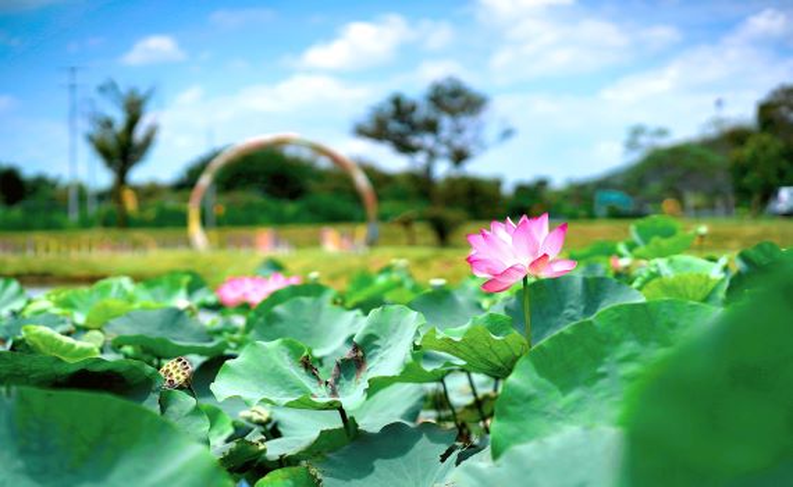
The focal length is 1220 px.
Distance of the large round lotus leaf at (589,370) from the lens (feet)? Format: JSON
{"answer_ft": 5.6}

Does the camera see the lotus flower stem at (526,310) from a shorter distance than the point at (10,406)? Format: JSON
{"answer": false}

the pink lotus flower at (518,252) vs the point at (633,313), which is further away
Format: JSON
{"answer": "pink lotus flower at (518,252)"}

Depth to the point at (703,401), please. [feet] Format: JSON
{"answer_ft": 4.1}

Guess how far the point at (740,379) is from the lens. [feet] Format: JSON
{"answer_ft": 4.2}

